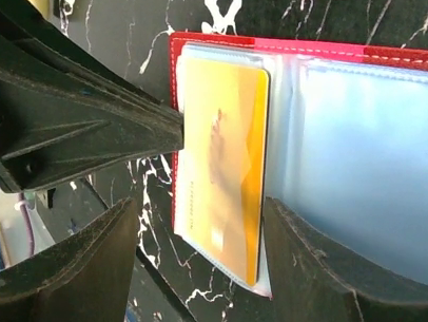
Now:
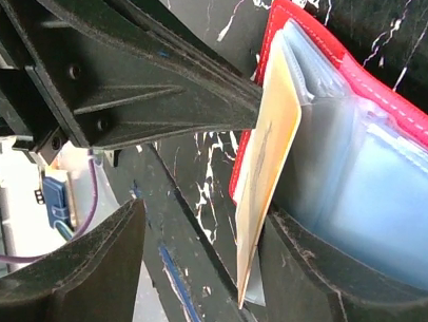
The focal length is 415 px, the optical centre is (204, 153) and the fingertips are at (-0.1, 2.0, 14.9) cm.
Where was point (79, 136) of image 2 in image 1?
[9, 181]
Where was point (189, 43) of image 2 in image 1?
[108, 80]
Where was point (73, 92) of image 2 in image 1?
out of view
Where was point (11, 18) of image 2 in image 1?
out of view
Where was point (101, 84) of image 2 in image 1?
[27, 128]
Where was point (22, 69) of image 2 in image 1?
out of view
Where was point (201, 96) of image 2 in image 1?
[126, 127]
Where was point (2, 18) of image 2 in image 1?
out of view
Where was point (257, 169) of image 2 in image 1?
[196, 185]
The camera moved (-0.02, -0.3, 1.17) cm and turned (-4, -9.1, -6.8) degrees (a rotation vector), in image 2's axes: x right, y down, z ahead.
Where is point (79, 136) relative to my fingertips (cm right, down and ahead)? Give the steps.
Match in image 1: (9, 181)
Lens distortion: small
Corrected for the turn = (9, 181) rotated by (4, 9.1, 6.8) degrees = (84, 133)
Disparity in x = 84 - 79 = 5 px, too small to triangulate
Estimated depth: about 18.4 cm
Right of the camera = (x - centre x) * depth / focal length = (79 - 204) * 18.4 / 415 = -5.5 cm
Down from the camera = (y - centre y) * depth / focal length = (136 - 153) * 18.4 / 415 = -0.8 cm
From the fingertips = (right, down, depth) - fingertips = (-5.5, -0.8, 18.4) - (-0.1, 2.0, 14.9) = (-5.4, -2.8, 3.5) cm
Between the fingers? no
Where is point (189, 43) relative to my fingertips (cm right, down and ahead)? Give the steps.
Match in image 1: (108, 80)
Lens distortion: small
Corrected for the turn = (108, 80) rotated by (4, 9.1, 6.8) degrees = (185, 45)
Disparity in x = 185 - 189 = -4 px, too small to triangulate
Estimated depth: about 16.4 cm
Right of the camera = (x - centre x) * depth / focal length = (189 - 204) * 16.4 / 415 = -0.6 cm
Down from the camera = (y - centre y) * depth / focal length = (43 - 153) * 16.4 / 415 = -4.3 cm
From the fingertips = (right, down, depth) - fingertips = (-0.6, -4.3, 16.4) - (-0.1, 2.0, 14.9) = (-0.5, -6.3, 1.5) cm
Between the fingers? no
